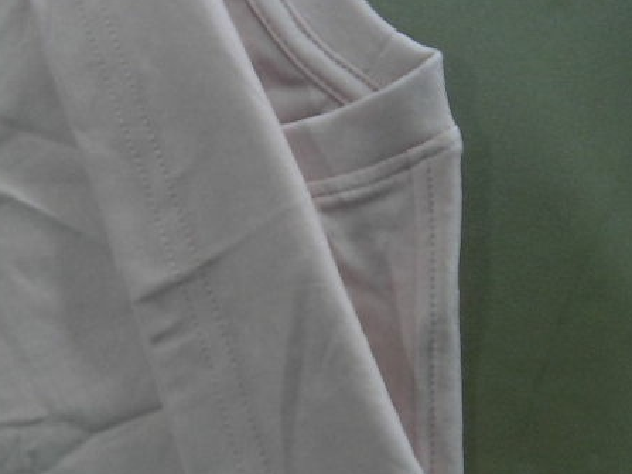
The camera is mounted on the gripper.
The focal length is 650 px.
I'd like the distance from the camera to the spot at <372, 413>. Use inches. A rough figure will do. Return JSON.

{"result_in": 6}

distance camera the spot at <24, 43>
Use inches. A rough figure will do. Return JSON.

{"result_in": 7}

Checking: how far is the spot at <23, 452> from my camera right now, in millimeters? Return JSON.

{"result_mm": 166}

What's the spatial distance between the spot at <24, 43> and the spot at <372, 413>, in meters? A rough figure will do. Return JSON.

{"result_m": 0.13}

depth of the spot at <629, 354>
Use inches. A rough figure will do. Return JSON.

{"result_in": 6}

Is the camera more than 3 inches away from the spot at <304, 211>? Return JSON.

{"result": true}

